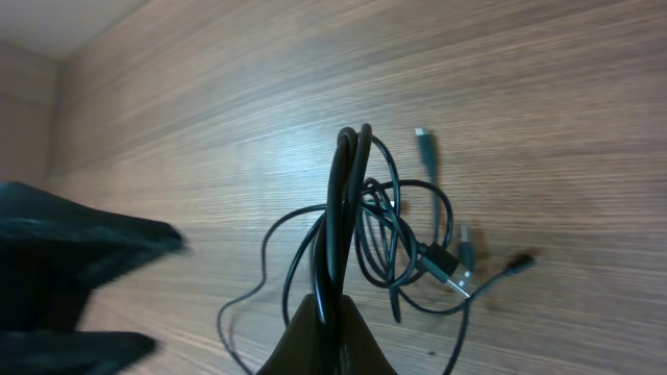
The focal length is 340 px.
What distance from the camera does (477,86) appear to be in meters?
0.264

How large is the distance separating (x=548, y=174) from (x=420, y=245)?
102 mm

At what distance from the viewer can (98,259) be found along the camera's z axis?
157 mm

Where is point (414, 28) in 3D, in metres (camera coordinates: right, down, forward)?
(0.075, -0.141, 0.299)

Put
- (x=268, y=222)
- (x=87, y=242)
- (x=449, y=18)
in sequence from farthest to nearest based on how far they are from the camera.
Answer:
1. (x=268, y=222)
2. (x=449, y=18)
3. (x=87, y=242)

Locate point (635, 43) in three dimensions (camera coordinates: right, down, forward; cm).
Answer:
(19.5, -9.2, 21.4)

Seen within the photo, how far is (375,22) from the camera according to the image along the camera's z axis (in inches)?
12.66

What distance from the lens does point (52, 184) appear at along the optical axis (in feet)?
2.374

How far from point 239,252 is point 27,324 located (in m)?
0.243

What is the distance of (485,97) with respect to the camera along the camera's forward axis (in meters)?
0.260

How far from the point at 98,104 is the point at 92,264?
0.616m

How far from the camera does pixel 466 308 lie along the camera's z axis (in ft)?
0.825

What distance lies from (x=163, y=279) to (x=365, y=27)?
1.352ft

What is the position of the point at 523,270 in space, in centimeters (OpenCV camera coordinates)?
(13.5, 5.8, 23.4)

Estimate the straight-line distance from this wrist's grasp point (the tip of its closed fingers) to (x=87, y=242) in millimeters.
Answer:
118

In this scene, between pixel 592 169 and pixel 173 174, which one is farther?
pixel 173 174

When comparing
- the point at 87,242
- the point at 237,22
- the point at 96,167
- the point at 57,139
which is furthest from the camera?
the point at 57,139

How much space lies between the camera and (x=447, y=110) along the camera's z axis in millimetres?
275

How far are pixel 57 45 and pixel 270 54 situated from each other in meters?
0.627

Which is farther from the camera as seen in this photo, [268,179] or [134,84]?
[134,84]

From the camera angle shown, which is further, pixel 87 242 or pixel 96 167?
pixel 96 167

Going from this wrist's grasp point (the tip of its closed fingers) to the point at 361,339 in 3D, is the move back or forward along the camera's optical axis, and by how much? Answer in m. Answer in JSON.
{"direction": "back", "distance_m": 0.028}

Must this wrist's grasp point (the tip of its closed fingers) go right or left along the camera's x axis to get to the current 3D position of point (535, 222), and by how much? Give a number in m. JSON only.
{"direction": "right", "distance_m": 0.143}

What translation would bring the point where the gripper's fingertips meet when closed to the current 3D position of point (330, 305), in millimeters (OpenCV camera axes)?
(0, -8, -18)

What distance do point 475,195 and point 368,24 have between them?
192 millimetres

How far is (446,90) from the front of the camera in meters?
0.277

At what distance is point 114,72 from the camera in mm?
619
